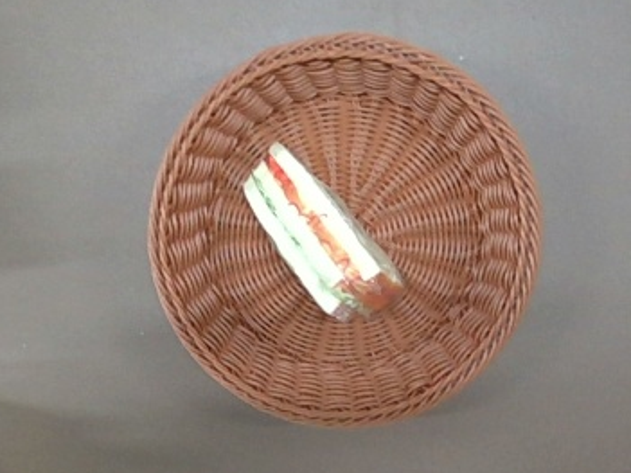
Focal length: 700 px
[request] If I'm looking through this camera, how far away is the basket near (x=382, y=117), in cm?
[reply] 54.1 centimetres.
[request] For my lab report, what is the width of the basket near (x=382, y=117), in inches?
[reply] 11.5 inches.
